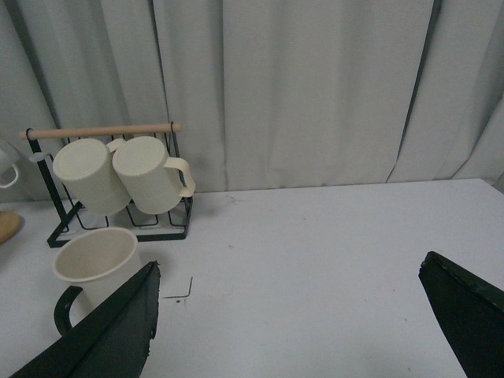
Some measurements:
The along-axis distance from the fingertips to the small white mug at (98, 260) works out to 23.9 cm.
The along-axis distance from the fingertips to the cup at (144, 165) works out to 30.7 cm.
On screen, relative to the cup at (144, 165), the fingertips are lower.
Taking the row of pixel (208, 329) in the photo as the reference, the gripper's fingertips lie above it.
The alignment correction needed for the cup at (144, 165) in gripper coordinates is 15.5 cm to the left and 11.0 cm down.
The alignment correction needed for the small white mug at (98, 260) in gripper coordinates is 21.4 cm to the left and 21.7 cm down.
